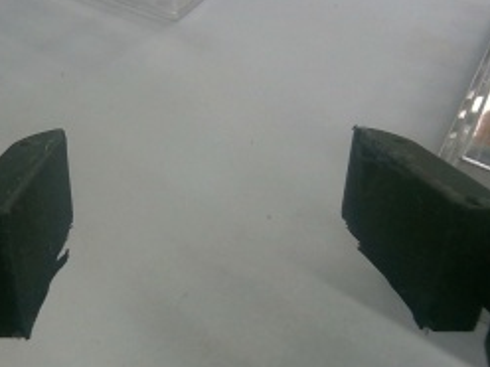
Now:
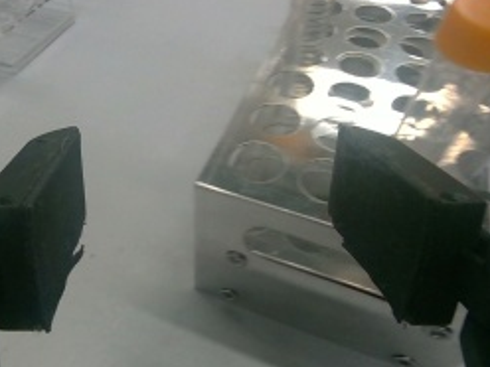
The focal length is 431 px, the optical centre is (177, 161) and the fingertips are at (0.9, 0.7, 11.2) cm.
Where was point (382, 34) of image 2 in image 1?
out of view
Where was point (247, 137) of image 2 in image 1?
out of view
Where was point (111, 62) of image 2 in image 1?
[277, 18]
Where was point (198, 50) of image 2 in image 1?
[371, 17]
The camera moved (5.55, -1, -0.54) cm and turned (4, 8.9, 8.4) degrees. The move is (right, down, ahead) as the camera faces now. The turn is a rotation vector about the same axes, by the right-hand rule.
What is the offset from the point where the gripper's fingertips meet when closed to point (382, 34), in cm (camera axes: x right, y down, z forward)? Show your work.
In image 1: out of view, so can't triangulate
Depth by eye: about 19.8 cm
Right of the camera = (x - centre x) * depth / focal length = (382 - 177) * 19.8 / 431 = 9.4 cm
Down from the camera = (y - centre y) * depth / focal length = (34 - 161) * 19.8 / 431 = -5.8 cm
From the fingertips = (right, down, depth) - fingertips = (9.4, -5.8, 19.8) - (0.9, 0.7, 11.2) = (8.5, -6.5, 8.6) cm
Is that point where the fingertips would close? no
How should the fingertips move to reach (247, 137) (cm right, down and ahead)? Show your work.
In image 1: out of view, so can't triangulate
Depth by eye: about 15.4 cm
Right of the camera = (x - centre x) * depth / focal length = (247 - 177) * 15.4 / 431 = 2.5 cm
Down from the camera = (y - centre y) * depth / focal length = (137 - 161) * 15.4 / 431 = -0.9 cm
From the fingertips = (right, down, depth) - fingertips = (2.5, -0.9, 15.4) - (0.9, 0.7, 11.2) = (1.6, -1.6, 4.2) cm
Is that point where the fingertips would close? no
